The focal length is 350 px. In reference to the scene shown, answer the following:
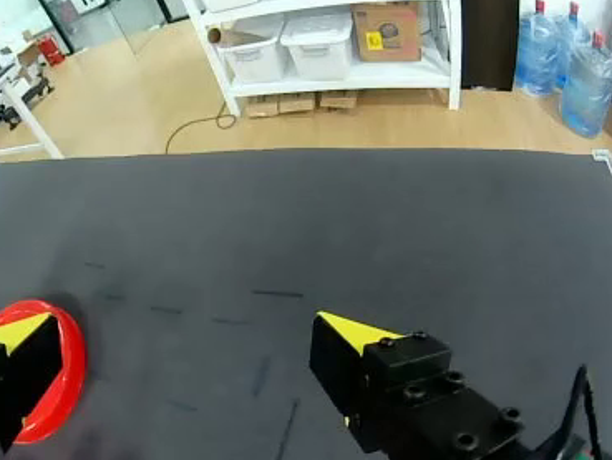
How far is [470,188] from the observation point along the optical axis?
1.123 ft

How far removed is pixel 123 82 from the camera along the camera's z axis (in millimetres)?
2287

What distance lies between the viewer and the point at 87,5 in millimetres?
2873

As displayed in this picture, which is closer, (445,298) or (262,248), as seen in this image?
(445,298)

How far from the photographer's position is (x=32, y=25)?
9.680 feet

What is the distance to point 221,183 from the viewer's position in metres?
0.400

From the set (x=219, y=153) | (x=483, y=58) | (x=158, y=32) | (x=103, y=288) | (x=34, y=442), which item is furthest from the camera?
(x=158, y=32)

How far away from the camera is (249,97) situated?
64.37 inches

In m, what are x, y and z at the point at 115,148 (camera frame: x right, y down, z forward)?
(-1.064, -0.461, 1.734)

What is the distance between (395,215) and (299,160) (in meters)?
0.133

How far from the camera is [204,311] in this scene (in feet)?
1.001

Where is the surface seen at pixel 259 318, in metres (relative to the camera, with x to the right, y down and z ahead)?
(-0.037, 0.076, 0.296)

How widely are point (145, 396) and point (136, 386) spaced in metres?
0.014

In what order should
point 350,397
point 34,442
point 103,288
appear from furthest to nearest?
1. point 103,288
2. point 34,442
3. point 350,397

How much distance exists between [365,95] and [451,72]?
46.1cm

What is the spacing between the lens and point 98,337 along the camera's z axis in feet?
0.967

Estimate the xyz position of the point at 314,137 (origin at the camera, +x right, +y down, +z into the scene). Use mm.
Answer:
(46, -396, 1492)

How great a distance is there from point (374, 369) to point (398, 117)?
1547 millimetres

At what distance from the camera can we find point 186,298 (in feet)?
1.037

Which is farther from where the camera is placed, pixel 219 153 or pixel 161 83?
pixel 161 83

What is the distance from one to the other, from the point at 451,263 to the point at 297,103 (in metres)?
1.363

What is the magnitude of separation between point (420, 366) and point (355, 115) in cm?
156.3

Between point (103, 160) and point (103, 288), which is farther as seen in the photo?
point (103, 160)
